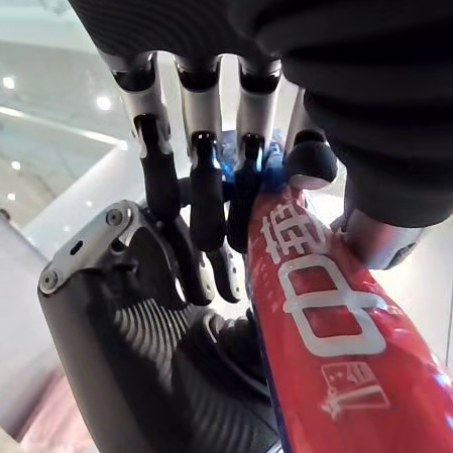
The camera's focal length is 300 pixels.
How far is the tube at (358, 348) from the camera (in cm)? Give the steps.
True size ≈ 4.6 cm
Edges: (276, 414), (405, 312)
Size in pixels = √((405 - 276)² + (414 - 312)²) = 164 px
Distance from the camera = focal length × true size / size in pixels = 300 × 4.6 / 164 = 8.4 cm
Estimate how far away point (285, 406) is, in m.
0.079
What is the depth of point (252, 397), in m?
0.134
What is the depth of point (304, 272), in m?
0.101
